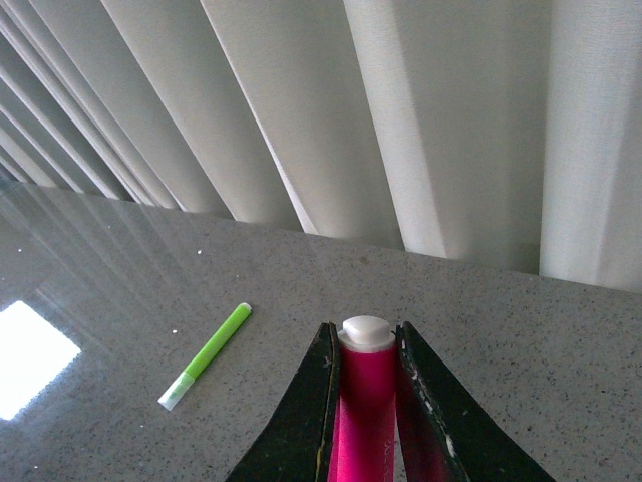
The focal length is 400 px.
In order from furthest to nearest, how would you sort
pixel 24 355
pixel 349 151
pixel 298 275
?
pixel 24 355 > pixel 298 275 > pixel 349 151

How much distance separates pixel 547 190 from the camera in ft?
1.079

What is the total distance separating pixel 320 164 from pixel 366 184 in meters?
0.059

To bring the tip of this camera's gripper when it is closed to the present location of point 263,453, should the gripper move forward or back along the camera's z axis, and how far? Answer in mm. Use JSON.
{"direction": "back", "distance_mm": 40}

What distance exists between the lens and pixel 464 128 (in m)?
0.337

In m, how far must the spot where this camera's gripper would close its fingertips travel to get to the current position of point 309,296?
0.349

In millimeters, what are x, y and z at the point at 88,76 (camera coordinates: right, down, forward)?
(-301, -219, 512)

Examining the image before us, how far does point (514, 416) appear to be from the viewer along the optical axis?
28.9cm

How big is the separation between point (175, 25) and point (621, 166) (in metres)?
0.414

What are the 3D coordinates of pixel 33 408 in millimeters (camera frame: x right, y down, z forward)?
(-334, 188, 459)

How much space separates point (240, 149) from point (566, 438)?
0.436 m

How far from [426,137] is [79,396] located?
0.458 meters

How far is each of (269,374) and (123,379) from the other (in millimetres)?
182

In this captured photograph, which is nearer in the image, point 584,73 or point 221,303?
point 584,73

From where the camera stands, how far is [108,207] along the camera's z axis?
2.660 feet

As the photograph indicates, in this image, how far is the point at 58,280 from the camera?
2.182 ft

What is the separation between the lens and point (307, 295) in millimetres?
450

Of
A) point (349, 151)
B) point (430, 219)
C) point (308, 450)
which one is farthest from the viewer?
point (349, 151)

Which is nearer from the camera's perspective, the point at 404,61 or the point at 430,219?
the point at 404,61

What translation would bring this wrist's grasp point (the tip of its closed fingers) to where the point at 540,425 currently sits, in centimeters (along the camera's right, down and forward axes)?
(14.6, 10.4, 17.8)

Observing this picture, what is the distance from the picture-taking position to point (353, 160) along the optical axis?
0.439m

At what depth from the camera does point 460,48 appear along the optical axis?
0.965ft

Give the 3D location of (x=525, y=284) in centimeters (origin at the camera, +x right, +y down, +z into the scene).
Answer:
(19.0, 3.6, 37.0)

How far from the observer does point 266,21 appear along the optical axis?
0.337 meters

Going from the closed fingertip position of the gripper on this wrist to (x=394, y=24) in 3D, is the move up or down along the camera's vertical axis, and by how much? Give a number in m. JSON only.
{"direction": "up", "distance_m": 0.172}

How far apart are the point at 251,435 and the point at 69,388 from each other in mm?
263

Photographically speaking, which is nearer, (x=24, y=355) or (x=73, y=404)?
(x=73, y=404)
